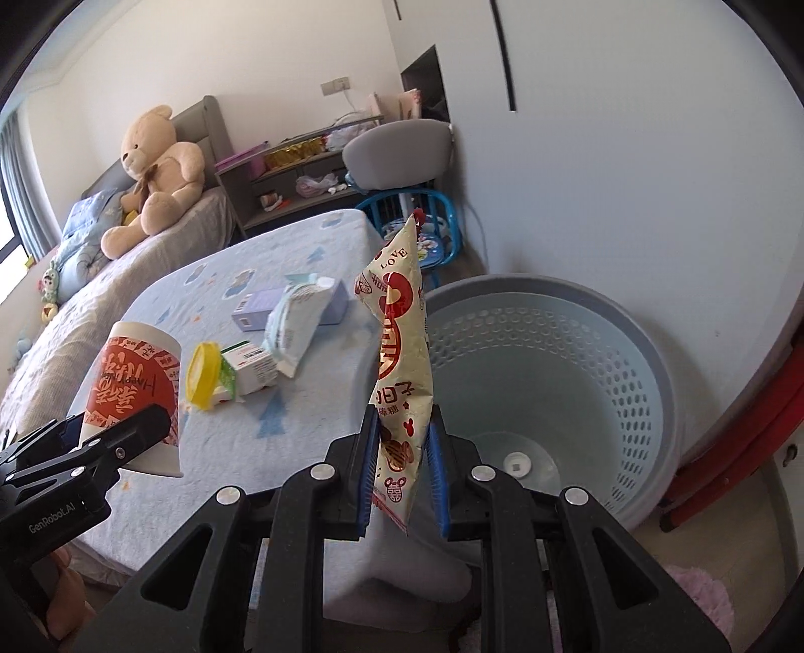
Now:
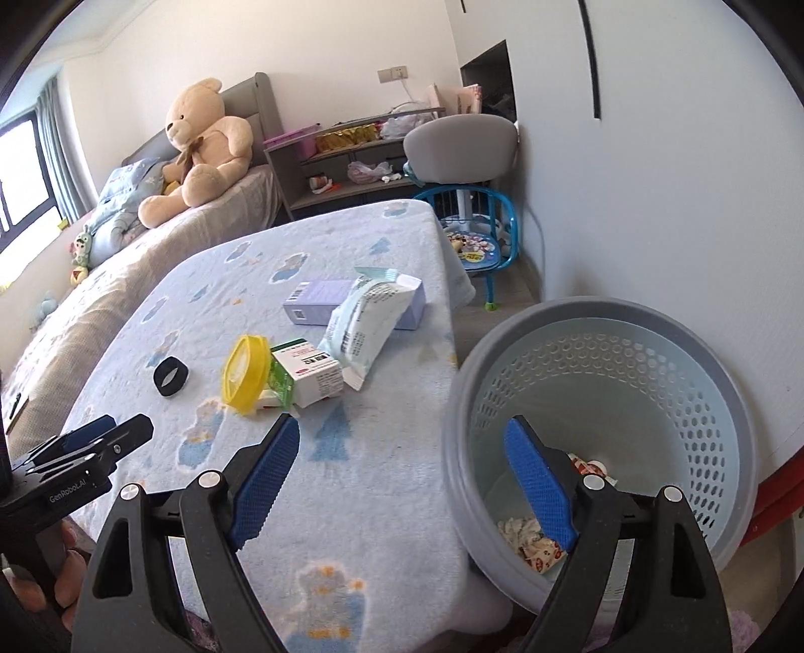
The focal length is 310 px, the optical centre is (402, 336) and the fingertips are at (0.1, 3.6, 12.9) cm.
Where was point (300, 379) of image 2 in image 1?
[239, 370]
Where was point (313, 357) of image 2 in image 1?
[252, 353]
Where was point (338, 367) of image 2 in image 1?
[271, 358]
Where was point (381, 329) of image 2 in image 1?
[308, 325]
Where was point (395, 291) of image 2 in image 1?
[314, 291]
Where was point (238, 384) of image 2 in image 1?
[196, 383]
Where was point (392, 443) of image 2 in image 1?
[319, 416]
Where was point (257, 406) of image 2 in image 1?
[214, 401]
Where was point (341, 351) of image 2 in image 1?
[276, 347]
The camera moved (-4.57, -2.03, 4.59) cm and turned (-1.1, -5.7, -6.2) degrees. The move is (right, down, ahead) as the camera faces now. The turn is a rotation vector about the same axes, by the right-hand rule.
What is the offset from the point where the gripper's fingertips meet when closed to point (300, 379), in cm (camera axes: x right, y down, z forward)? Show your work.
Match in image 1: (239, 370)
Lens distortion: large, but it has little effect on this depth
With the camera's turn undone = (239, 370) rotated by (1.1, 5.7, 6.2) degrees = (274, 347)
Disparity in y = 347 - 379 = -32 px
Pixels from centre = 347 - 336 = 11 px
Depth = (focal length * move down - pixels from centre * move ahead) / disparity = (310 * (-2.03) - 11 * 4.59) / (-32) = (-629.3 - 50.49) / (-32) = -679.79 / (-32) = 21.2 cm
Right of the camera ~ -7.4 cm
Down from the camera ~ 3.1 cm
From the fingertips = (right, down, depth) - fingertips = (-7.4, 3.1, 21.2) - (0.1, 3.6, 12.9) = (-7.5, -0.5, 8.3) cm
If I closed now, would that point be between the fingertips? no
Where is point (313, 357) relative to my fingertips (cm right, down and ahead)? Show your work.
Match in image 1: (252, 353)
Lens distortion: too large to triangulate
Depth by eye ~ 23.8 cm
Right of the camera ~ -7.1 cm
Down from the camera ~ 1.7 cm
From the fingertips = (right, down, depth) - fingertips = (-7.1, 1.7, 23.8) - (0.1, 3.6, 12.9) = (-7.2, -1.9, 10.9) cm
If I closed now, would that point be between the fingertips? no
